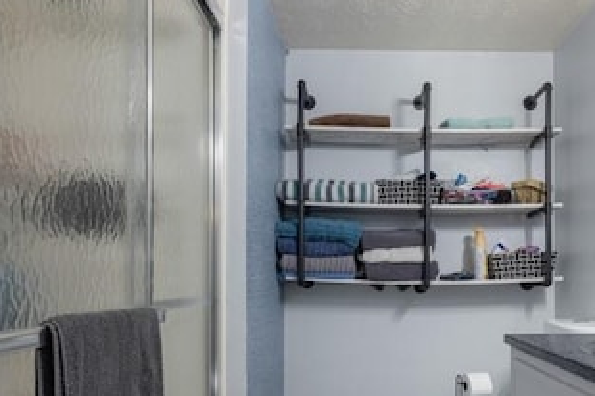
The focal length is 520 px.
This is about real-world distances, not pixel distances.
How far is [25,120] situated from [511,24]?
2104 mm

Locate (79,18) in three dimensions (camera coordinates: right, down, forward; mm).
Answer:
(-355, -292, 991)

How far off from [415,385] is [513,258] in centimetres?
75

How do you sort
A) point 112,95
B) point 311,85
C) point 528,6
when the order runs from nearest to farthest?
1. point 112,95
2. point 528,6
3. point 311,85

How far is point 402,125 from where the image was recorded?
2.55 m

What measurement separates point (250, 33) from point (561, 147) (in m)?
1.51

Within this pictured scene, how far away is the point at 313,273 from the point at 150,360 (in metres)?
1.28

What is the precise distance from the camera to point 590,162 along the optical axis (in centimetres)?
209

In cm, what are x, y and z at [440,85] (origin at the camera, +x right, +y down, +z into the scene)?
(71, -53, 257)

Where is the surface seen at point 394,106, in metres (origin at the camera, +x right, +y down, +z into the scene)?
(0.49, -0.43, 2.57)

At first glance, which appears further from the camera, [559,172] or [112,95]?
[559,172]

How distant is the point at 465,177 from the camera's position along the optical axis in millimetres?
2348

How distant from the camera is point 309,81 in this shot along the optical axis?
264 centimetres

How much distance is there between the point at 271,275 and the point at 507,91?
1.46 metres

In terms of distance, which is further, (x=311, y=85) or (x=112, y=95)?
(x=311, y=85)

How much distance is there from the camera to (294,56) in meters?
2.66

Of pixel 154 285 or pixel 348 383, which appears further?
pixel 348 383

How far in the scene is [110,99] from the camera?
1.08m

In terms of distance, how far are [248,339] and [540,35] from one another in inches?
74.3

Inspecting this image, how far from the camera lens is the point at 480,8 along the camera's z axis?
221cm

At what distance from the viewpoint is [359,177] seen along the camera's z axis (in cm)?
254

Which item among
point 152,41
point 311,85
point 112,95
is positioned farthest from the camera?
point 311,85

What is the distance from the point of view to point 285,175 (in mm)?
2565
